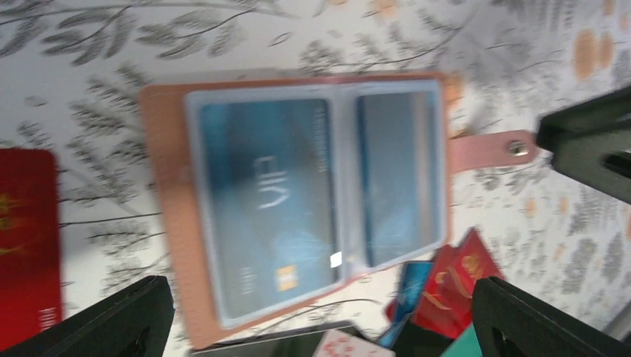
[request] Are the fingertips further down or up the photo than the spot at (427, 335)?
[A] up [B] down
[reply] A
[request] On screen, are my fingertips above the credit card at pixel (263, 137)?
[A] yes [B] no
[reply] B
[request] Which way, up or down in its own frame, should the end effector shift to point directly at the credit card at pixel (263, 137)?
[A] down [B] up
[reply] B
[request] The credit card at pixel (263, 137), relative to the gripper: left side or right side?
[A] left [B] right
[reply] A
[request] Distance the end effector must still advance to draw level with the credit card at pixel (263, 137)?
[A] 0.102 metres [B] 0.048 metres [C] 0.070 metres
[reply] B
